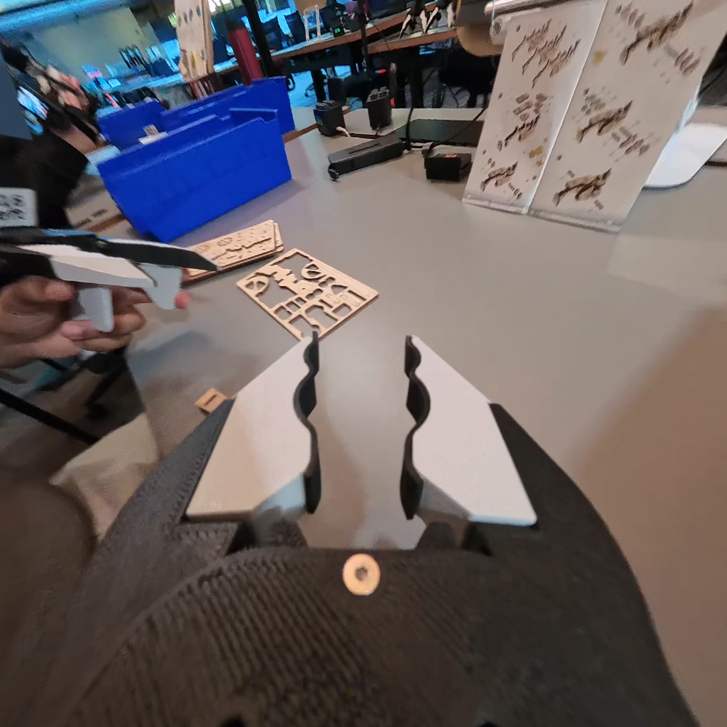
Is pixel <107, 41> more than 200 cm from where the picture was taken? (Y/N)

Y

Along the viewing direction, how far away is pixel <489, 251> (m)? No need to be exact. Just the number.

0.31

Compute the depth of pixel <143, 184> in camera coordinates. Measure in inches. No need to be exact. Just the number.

17

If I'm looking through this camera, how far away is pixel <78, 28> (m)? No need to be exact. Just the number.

4.05

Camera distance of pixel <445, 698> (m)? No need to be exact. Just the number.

0.04

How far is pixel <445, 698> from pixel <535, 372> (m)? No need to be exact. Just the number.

0.21

